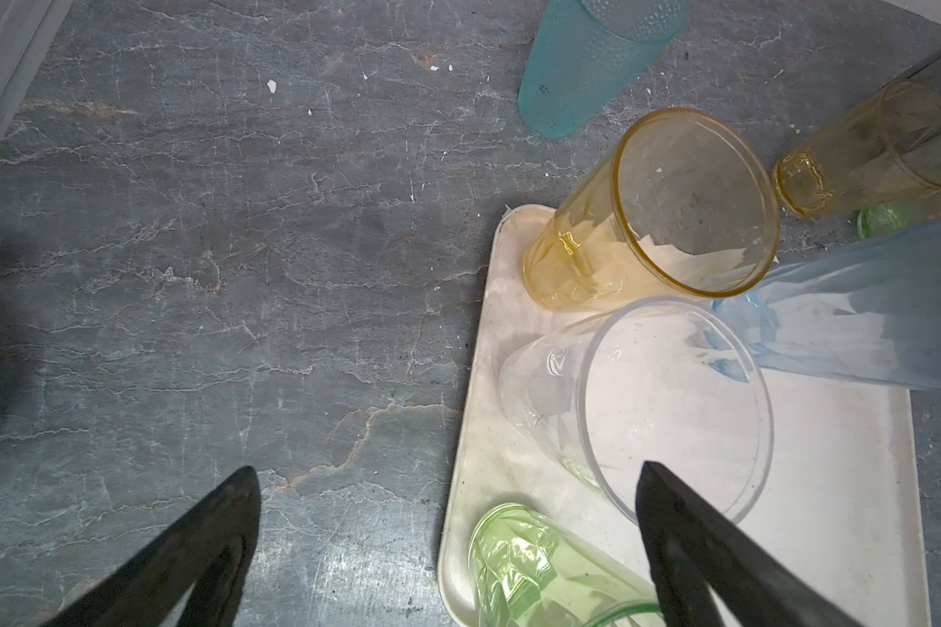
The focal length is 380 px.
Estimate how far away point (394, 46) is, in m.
0.32
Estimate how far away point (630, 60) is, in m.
0.23
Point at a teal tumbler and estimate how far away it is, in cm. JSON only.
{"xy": [573, 58], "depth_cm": 24.3}
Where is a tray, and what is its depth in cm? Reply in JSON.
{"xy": [834, 514], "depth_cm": 30.3}
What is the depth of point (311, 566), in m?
0.23
